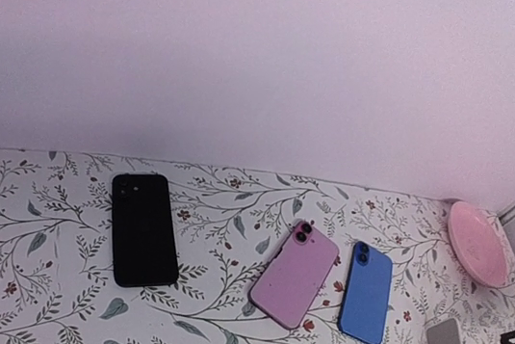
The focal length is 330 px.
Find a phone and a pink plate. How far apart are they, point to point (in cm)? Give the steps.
Phone: at (143, 234), depth ≈ 36.4 cm
Pink plate: at (476, 244), depth ≈ 56.7 cm
Difference in the image plane ≈ 61.7 cm
Depth difference = 56.7 − 36.4 = 20.3 cm
Distance = √(difference in the image plane² + depth difference²) = √(61.7² + 20.3²) = 65.0 cm
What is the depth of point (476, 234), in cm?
57.9
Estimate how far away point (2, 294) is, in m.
0.280
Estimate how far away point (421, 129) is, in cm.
42.9
